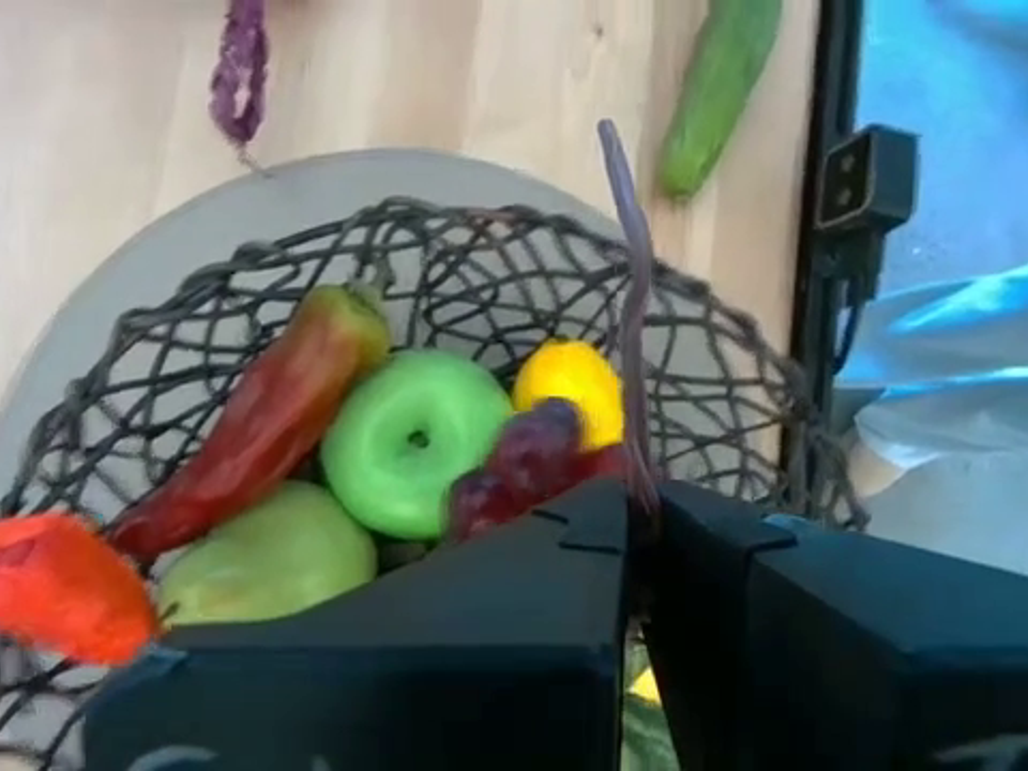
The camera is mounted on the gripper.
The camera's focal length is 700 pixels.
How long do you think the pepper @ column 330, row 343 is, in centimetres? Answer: 12.4 centimetres
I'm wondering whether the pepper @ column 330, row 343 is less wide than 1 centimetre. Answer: no
